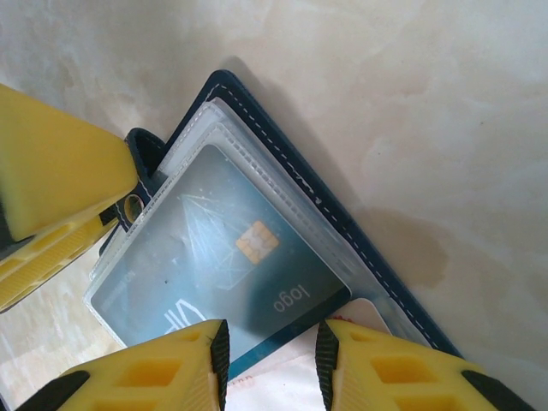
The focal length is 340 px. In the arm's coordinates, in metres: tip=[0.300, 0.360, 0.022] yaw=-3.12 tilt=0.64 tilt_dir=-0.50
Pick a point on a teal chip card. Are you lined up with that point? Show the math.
Teal chip card: at (214, 265)
Spot straight below the gripper: (277, 335)
Offset right in the picture ≈ -0.019 m
Offset up in the picture ≈ 0.018 m
Picture right, in the arm's axes = (cos(yaw), sin(yaw)) = (cos(-3.12), sin(-3.12)) = (-1.000, -0.022)
Picture up, in the arm's axes = (-sin(yaw), cos(yaw)) = (0.022, -1.000)
Move = offset right * picture right + offset up * picture up = -0.019 * (-1.000, -0.022) + 0.018 * (0.022, -1.000) = (0.019, -0.018) m
Goal = tip + move = (0.300, 0.360) + (0.019, -0.018) = (0.319, 0.342) m
Length of the move = sqrt(0.019^2 + (-0.018)^2) = 0.026 m
Lined up (within 0.02 m)? 0.026 >= 0.02, so no
